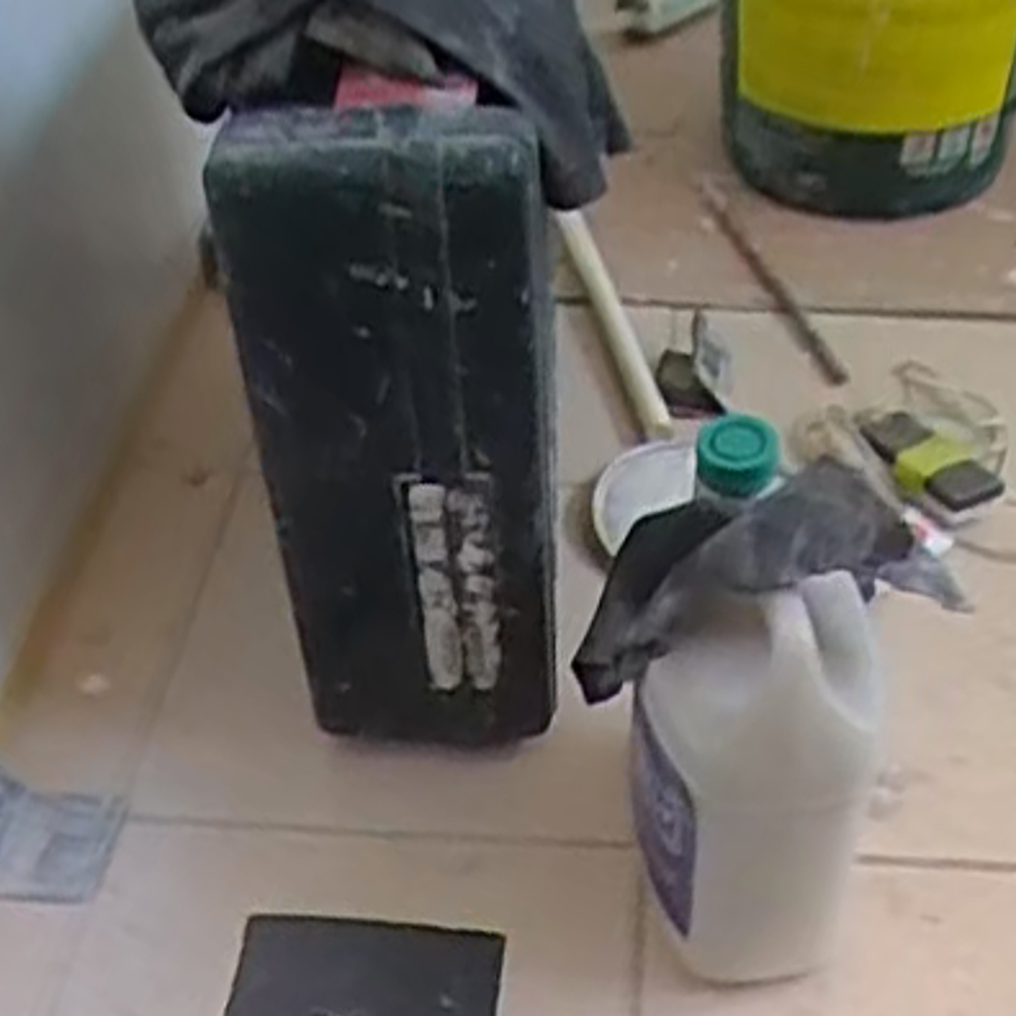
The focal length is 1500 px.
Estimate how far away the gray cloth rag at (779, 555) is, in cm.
70.4
